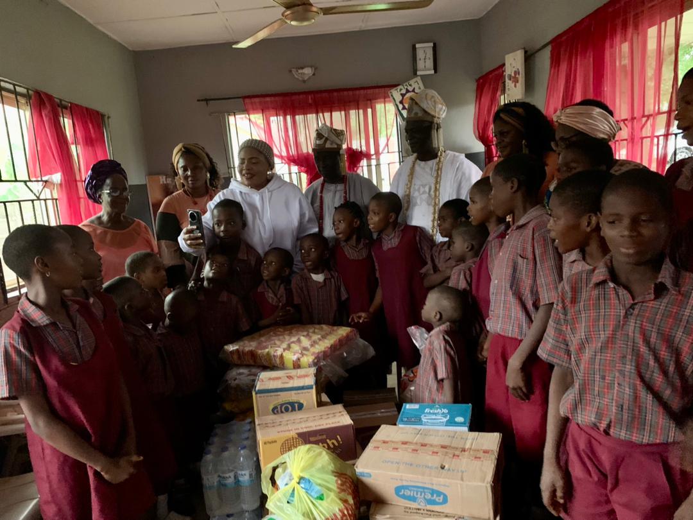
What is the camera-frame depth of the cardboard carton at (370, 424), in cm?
217.6
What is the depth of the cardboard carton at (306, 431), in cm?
162.7
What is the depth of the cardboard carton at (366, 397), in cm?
247.1
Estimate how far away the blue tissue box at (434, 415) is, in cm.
165.4
